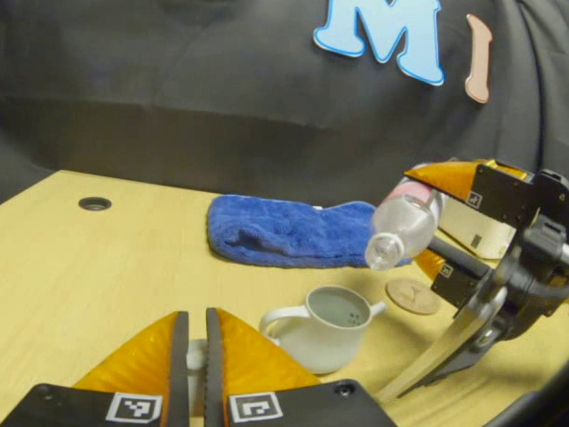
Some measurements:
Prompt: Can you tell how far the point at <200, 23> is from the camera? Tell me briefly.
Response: The depth of the point at <200, 23> is 44.7 centimetres.

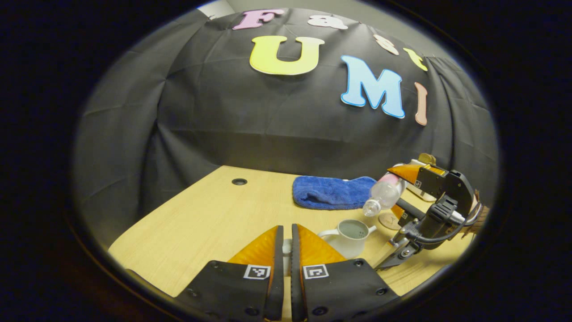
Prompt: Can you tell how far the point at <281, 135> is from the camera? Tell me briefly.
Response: The depth of the point at <281, 135> is 58.3 centimetres.

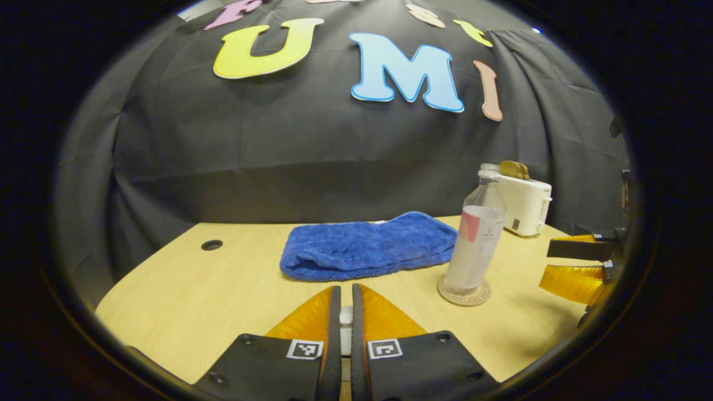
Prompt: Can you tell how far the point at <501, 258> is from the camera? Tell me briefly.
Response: The depth of the point at <501, 258> is 32.7 centimetres.

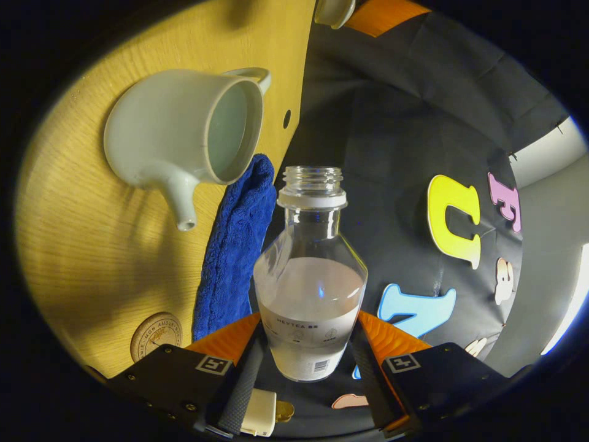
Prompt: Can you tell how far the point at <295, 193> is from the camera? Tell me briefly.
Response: The depth of the point at <295, 193> is 7.9 centimetres.

